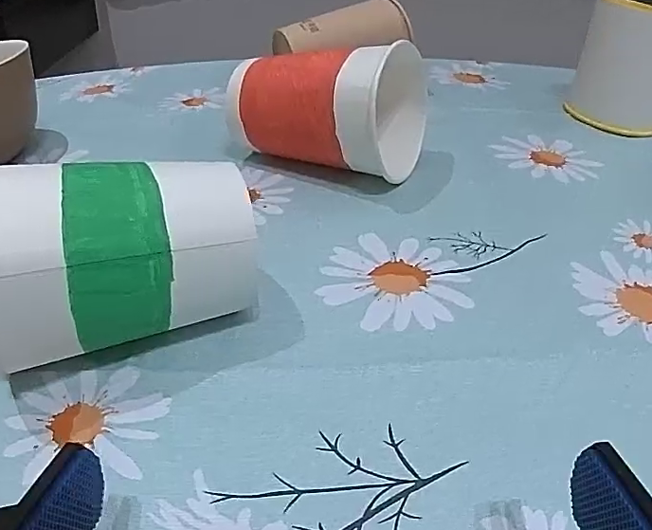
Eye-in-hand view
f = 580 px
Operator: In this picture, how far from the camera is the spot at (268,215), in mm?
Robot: 269 mm.
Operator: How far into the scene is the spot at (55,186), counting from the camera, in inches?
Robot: 6.3 in.
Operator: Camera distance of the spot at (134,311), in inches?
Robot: 6.8 in.
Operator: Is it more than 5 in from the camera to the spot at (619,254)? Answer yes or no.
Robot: Yes.
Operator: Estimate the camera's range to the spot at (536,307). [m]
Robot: 0.216 m.
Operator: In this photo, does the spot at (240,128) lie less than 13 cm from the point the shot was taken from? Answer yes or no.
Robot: No.
